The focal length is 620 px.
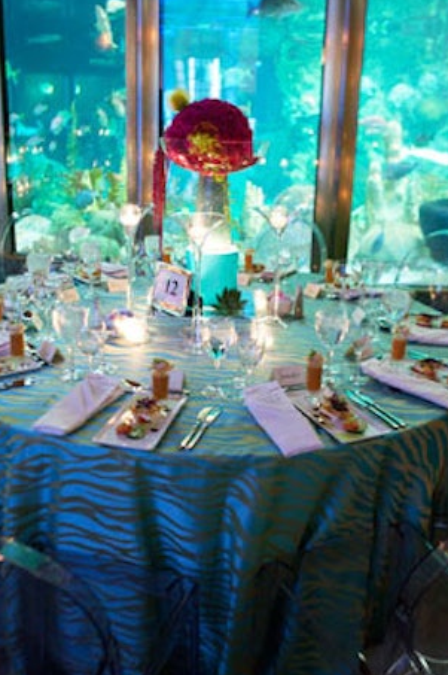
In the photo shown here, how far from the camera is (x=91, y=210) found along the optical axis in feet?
16.1

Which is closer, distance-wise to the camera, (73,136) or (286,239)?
(286,239)

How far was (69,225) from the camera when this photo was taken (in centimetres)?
501

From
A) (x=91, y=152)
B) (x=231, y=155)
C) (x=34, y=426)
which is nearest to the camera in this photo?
(x=34, y=426)

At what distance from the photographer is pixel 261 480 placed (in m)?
1.55

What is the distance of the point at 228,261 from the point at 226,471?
1.14 metres

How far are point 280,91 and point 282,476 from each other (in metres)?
3.47

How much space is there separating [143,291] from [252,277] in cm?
54

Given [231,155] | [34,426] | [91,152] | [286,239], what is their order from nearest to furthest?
[34,426]
[231,155]
[286,239]
[91,152]

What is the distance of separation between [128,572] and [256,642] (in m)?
0.42

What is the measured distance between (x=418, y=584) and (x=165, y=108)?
3.81 meters

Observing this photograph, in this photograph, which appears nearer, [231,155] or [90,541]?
[90,541]

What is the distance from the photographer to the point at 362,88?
4.24 meters

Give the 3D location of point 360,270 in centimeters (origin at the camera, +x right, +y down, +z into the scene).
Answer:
(65, -32, 292)

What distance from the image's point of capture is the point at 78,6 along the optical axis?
4446 mm

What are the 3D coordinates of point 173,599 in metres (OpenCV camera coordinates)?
(-0.12, 0.64, 1.56)

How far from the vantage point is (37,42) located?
184 inches

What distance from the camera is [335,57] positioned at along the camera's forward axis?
413cm

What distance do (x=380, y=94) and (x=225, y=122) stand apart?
233cm

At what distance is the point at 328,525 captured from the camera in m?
1.66

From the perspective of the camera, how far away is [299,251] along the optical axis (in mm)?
4396

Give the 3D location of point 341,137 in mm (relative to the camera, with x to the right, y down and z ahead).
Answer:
(826, -1401, 4280)

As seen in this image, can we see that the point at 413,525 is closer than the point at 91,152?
Yes
